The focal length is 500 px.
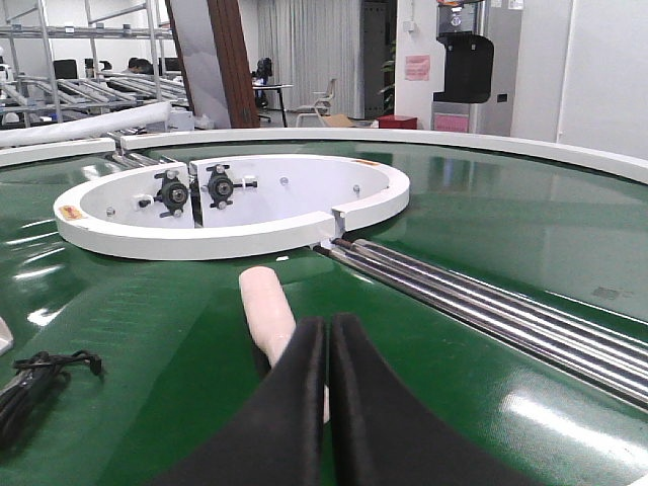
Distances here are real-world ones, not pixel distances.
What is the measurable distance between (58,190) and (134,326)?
0.687 metres

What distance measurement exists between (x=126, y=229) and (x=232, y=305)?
0.777 ft

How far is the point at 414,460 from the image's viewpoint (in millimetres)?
63

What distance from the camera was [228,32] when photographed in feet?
6.624

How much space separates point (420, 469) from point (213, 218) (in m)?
1.171

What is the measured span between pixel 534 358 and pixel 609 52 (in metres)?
3.266

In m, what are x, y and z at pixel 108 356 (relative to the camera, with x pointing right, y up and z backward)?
(-0.201, -0.122, -0.469)

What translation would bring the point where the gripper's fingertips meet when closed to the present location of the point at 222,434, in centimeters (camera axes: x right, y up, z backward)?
(-1.4, 0.1, 5.1)

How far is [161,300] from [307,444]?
0.542 metres

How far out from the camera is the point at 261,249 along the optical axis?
68.4cm

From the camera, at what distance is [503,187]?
40.89 inches

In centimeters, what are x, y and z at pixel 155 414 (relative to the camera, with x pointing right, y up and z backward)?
(-13.2, -14.7, -39.2)

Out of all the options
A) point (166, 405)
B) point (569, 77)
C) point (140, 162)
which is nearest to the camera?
point (166, 405)

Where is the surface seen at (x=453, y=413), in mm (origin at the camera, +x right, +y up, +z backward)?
(98, -143, -386)

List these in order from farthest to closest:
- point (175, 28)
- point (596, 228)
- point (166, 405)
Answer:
point (175, 28) → point (596, 228) → point (166, 405)

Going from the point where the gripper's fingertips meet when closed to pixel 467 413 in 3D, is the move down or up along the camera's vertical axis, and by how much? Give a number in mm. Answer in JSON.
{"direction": "down", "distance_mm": 113}

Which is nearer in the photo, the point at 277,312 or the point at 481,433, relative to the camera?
the point at 481,433

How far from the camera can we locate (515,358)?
45.3 cm

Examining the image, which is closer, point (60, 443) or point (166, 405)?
point (60, 443)

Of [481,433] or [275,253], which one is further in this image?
[275,253]

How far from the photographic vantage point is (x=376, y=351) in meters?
0.097

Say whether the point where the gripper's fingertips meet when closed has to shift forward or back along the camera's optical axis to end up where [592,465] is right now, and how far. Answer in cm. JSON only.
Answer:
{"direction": "forward", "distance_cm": 21.3}

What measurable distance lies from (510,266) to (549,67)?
318.7cm

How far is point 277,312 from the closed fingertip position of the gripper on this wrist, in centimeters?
30.7

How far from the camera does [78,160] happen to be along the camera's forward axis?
4.612 ft

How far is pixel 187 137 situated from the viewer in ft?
5.457

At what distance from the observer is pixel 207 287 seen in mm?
606
